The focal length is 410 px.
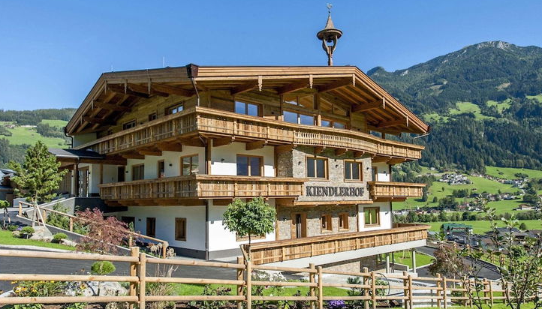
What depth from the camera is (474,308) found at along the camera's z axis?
1789cm

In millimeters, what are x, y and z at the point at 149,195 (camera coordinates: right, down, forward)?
(-6339, 2138, 21592)

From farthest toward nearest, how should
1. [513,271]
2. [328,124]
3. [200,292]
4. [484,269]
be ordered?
[484,269] > [328,124] > [200,292] > [513,271]

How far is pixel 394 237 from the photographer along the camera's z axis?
26.2 meters

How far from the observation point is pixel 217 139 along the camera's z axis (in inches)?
796

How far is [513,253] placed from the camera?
22.8 feet

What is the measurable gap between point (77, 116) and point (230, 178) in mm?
17249

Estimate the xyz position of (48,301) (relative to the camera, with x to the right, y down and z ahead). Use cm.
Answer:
(-393, 259, 729)

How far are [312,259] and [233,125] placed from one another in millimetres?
7482

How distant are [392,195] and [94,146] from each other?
21126mm

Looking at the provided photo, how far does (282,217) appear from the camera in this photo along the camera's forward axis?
2277cm

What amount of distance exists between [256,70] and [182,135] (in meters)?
5.00

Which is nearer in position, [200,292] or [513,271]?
[513,271]

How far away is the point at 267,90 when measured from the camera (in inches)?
924

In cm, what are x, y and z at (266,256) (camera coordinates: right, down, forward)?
(-17, 431, 1747)

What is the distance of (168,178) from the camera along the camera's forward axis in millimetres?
20110

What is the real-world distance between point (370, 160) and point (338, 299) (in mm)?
16049

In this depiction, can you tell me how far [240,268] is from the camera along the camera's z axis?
33.9ft

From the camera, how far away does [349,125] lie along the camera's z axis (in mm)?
28690

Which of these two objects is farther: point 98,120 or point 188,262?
point 98,120

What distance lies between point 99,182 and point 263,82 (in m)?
15.0

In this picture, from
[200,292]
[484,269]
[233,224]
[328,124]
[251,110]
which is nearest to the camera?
[200,292]

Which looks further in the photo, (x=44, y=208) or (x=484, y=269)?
(x=484, y=269)
